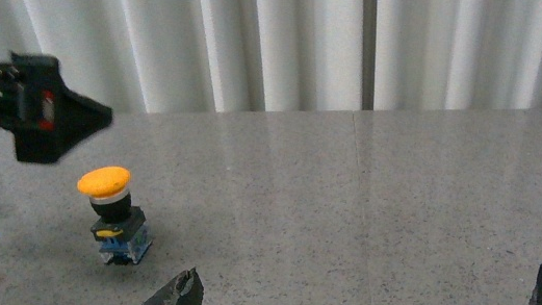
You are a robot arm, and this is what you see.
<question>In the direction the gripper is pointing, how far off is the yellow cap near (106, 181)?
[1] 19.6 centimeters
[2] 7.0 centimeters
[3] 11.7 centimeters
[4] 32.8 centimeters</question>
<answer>1</answer>
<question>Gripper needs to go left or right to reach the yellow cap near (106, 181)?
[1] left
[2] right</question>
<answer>1</answer>
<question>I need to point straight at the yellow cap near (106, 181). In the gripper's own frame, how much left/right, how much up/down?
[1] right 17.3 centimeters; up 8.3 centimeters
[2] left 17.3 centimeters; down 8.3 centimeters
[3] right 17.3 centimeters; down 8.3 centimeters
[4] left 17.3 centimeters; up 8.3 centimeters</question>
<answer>2</answer>
